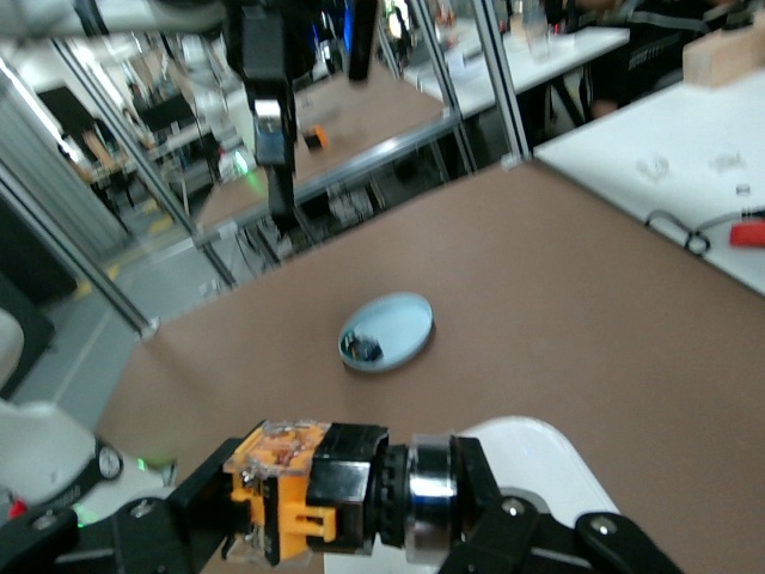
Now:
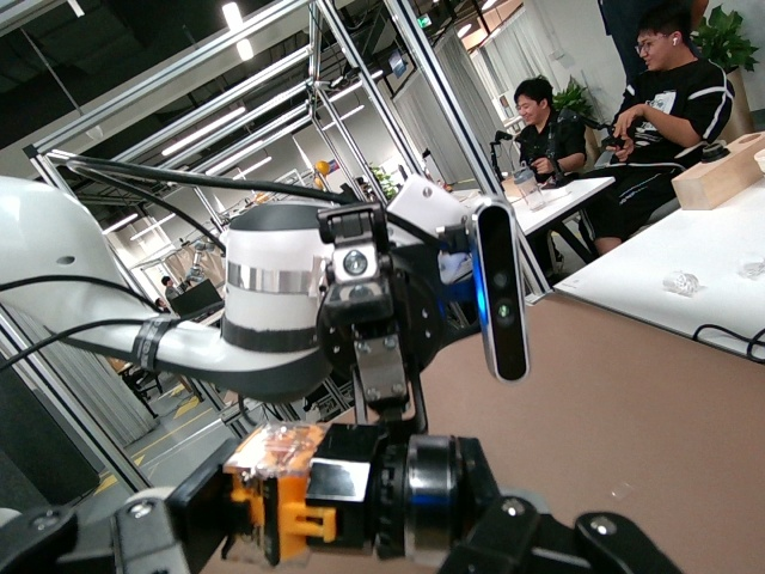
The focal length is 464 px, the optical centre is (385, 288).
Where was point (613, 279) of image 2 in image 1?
[592, 152]
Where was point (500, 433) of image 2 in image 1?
[451, 287]
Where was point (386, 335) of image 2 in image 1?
moved
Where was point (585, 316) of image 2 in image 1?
[554, 186]
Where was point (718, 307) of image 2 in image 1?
[677, 196]
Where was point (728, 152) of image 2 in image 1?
[751, 26]
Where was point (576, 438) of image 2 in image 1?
[516, 300]
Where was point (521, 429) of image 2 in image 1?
[470, 287]
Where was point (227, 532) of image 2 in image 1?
on the gripper
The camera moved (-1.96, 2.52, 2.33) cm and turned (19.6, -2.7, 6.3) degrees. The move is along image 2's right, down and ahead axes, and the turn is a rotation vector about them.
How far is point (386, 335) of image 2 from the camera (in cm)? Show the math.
In image 1: it moved, so can't triangulate
Depth ~ 23.2 cm
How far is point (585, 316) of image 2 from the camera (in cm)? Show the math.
In image 1: (554, 186)
Lens distortion: small
With the camera's turn undone = (554, 186) rotated by (-19.6, 2.7, -6.3) degrees = (572, 327)
Parallax in x = 572 - 585 = -13 px
Pixels from centre = 572 - 385 = 187 px
Depth = (focal length * move right - pixels from centre * move ahead) / parallax = (464 * (-1.96) - 187 * 2.33) / (-13) = (-909.44 - 435.71) / (-13) = -1345.15 / (-13) = 103.5 cm
